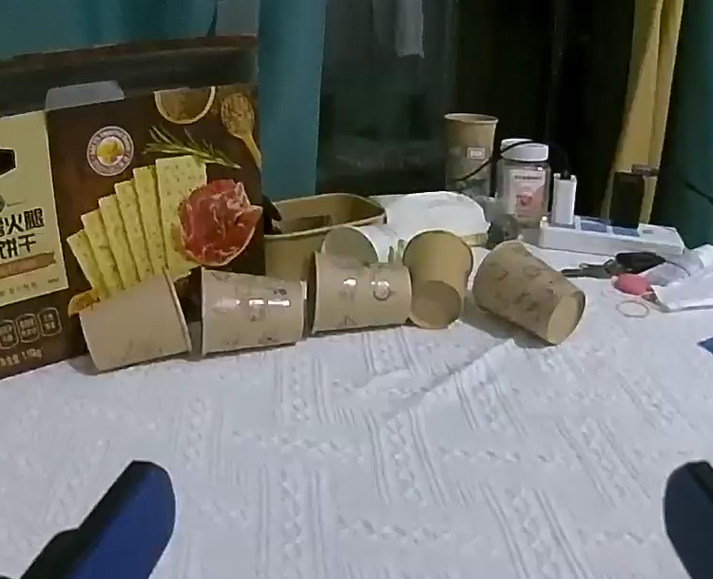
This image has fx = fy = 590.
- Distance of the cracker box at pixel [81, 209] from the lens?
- 17.5 inches
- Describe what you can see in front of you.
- Several brown paper cups lie on their sides on a white cloth-covered table, with a cracker box, a tub, a lidded jar, a power strip and other small items behind or beside them.
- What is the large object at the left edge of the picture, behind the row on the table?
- It is a dark brown food box with crackers and meat pictured on it.
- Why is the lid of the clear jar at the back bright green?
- It isn't green; it's white.
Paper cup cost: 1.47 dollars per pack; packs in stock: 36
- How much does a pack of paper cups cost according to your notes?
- A pack of paper cups costs 1.47 dollars.
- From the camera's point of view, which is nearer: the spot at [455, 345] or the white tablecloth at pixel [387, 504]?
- the white tablecloth at pixel [387, 504]
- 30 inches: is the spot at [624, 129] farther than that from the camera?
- yes
